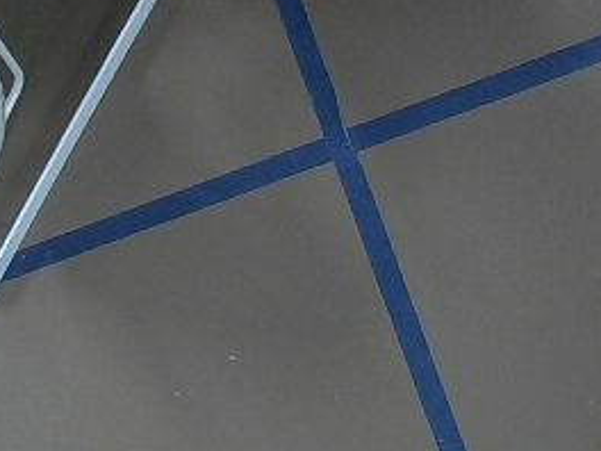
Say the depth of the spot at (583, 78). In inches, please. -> around 16.5 inches
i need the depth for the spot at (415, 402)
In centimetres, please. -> around 40.5 centimetres
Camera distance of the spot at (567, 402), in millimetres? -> around 404 millimetres
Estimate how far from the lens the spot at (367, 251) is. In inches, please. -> around 16.2 inches
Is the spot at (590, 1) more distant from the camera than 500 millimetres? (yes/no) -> no
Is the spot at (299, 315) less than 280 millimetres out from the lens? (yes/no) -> no
